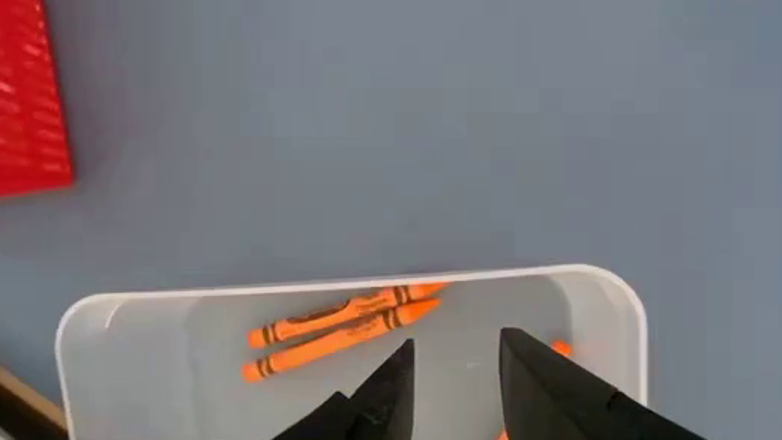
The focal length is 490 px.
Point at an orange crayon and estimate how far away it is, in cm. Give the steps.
Position in the image: (282, 361)
Edge pixels: (243, 376), (438, 302)
Span in the image = √((438 − 243)² + (376 − 302)²) = 209 px
True span ≈ 9.5 cm
Depth = focal length × true span ÷ span in the image = 490 × 9.5 ÷ 209 = 22.3 cm
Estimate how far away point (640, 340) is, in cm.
13.3
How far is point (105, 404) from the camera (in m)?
0.175
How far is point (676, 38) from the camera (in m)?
0.184
